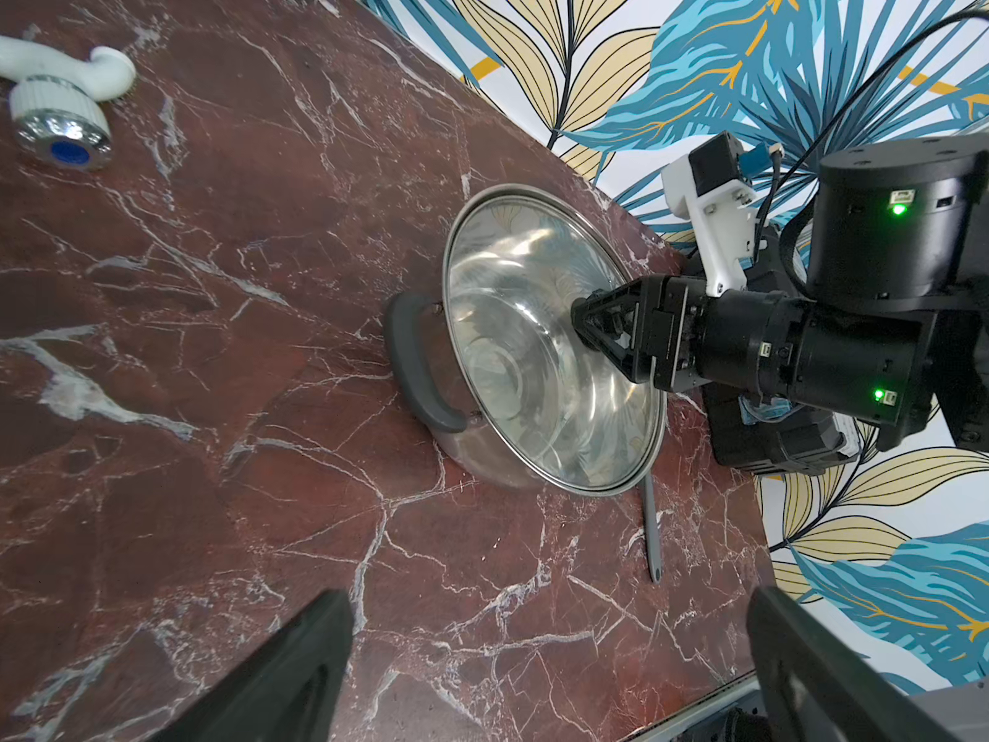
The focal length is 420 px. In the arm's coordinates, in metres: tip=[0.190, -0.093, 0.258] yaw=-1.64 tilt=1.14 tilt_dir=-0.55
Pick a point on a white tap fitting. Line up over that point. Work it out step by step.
White tap fitting: pixel (62, 127)
Spot straight below the gripper: (264, 599)
Gap right in the image ≈ -0.163 m
Gap up in the image ≈ 0.218 m
Image right, in the arm's axes = (cos(yaw), sin(yaw)) = (cos(-1.64), sin(-1.64)) = (-0.069, -0.998)
Image up, in the arm's axes = (-sin(yaw), cos(yaw)) = (0.998, -0.069)
Move = gap right · image right + gap up · image up = -0.163 · (-0.069, -0.998) + 0.218 · (0.998, -0.069) = (0.229, 0.148) m
Target = tip + move = (0.190, -0.093) + (0.229, 0.148) = (0.419, 0.055) m
Distance to move = √(0.229² + 0.148²) = 0.273 m
Already lined up (within 0.02 m)? 0.273 ≥ 0.02, so no
